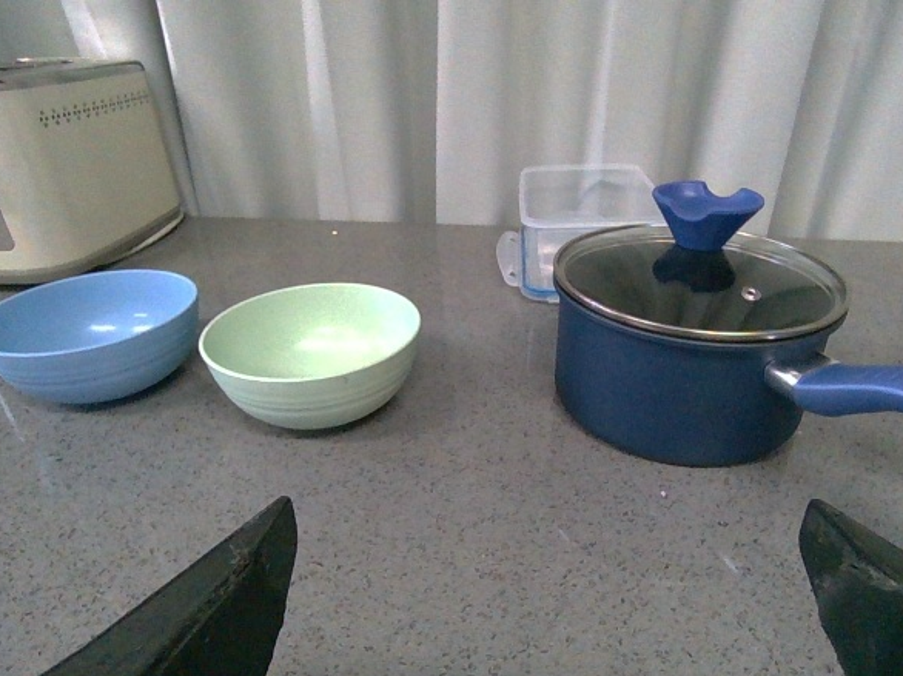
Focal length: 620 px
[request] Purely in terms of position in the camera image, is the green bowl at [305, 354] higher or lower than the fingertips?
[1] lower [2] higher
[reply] 2
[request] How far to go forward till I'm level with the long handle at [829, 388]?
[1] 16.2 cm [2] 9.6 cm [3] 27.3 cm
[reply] 1
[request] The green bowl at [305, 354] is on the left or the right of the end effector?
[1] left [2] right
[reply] 1
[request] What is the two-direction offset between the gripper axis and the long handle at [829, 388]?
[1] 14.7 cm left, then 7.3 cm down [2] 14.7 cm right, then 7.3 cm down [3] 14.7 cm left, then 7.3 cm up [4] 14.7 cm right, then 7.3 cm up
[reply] 2
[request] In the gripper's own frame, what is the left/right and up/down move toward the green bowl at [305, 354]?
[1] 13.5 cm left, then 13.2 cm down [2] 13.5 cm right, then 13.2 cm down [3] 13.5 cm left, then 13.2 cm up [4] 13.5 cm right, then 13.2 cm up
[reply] 1
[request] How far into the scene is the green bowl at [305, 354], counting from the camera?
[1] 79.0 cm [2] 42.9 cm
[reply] 2
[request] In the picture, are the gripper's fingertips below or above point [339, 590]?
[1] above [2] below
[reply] 1
